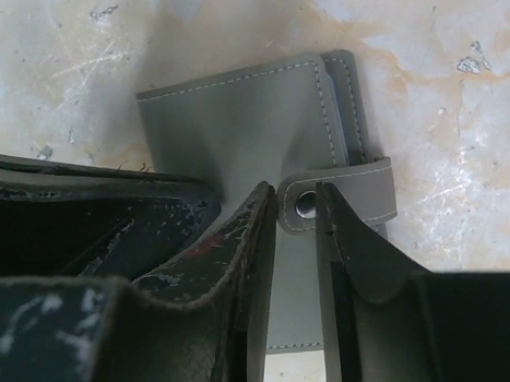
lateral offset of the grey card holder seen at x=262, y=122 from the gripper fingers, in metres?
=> left: 0.012 m
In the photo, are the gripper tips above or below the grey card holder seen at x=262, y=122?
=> below
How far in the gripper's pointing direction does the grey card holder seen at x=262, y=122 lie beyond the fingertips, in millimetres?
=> 26 mm
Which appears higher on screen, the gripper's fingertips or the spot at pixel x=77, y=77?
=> the spot at pixel x=77, y=77
